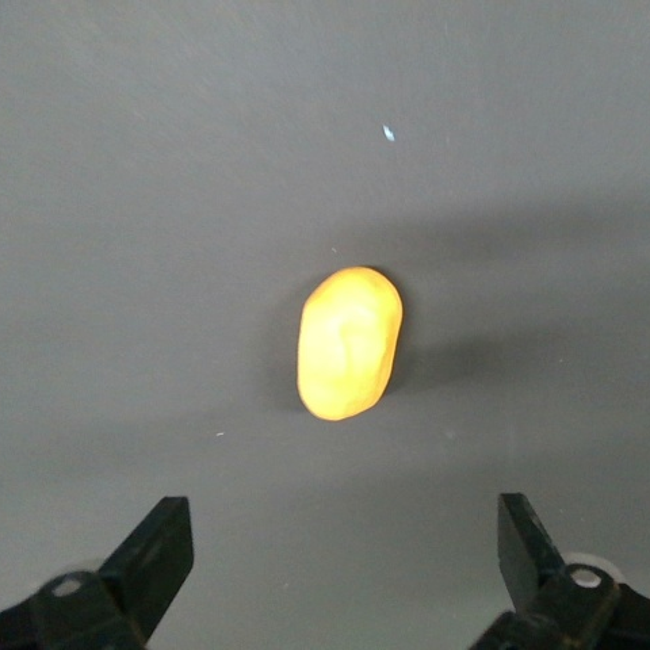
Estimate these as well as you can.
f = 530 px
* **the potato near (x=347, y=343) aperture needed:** 2.2 inches.
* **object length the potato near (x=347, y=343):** 3.6 inches.
